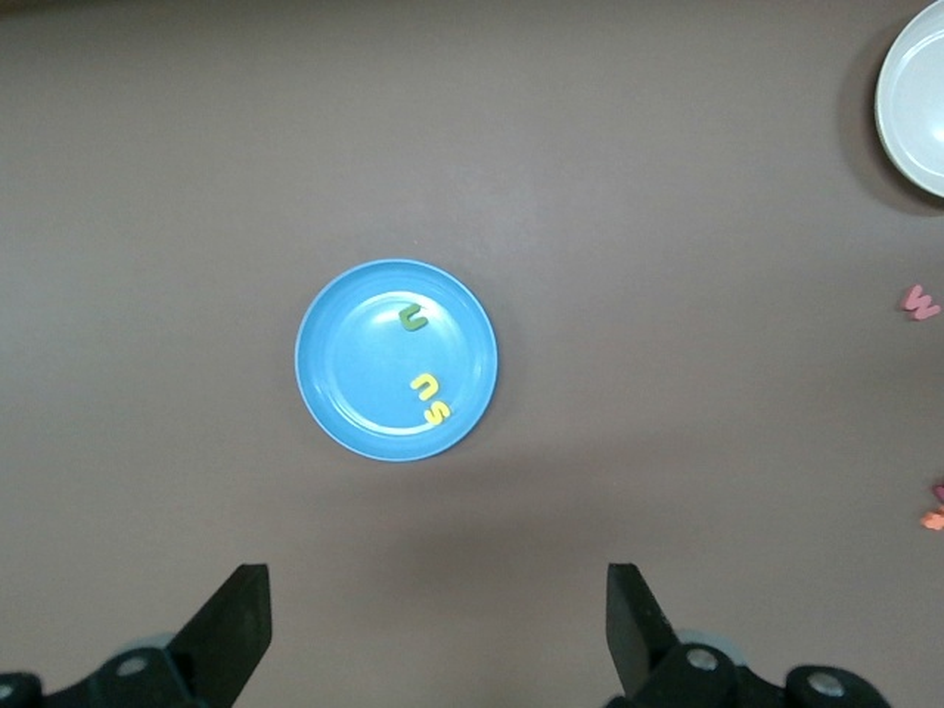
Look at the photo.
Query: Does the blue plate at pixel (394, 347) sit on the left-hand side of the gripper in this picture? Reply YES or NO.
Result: YES.
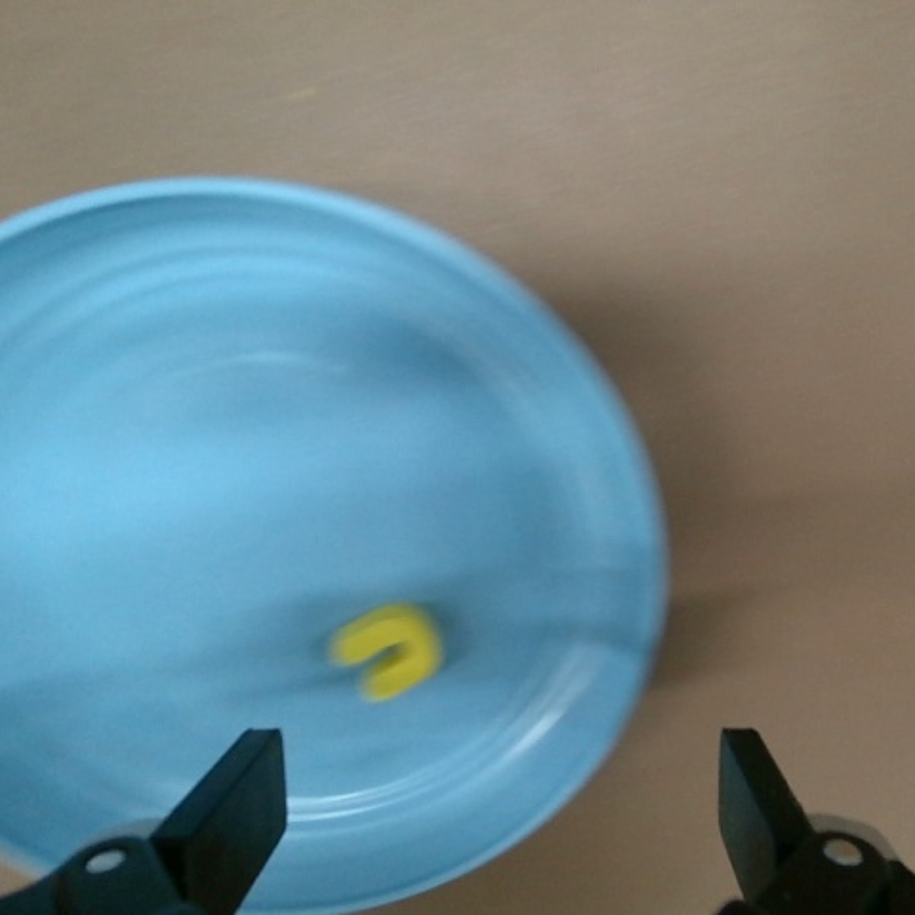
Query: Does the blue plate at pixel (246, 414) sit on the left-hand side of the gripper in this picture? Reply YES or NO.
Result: YES.
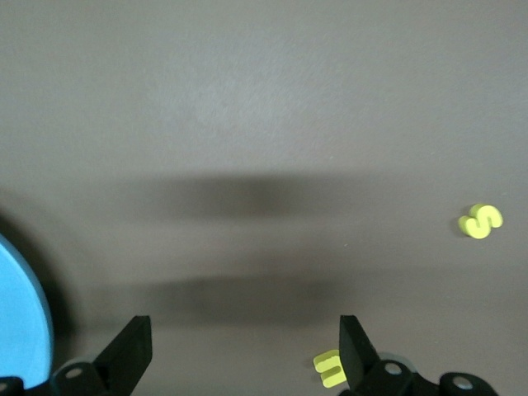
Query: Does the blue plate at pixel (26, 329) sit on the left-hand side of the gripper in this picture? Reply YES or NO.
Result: YES.
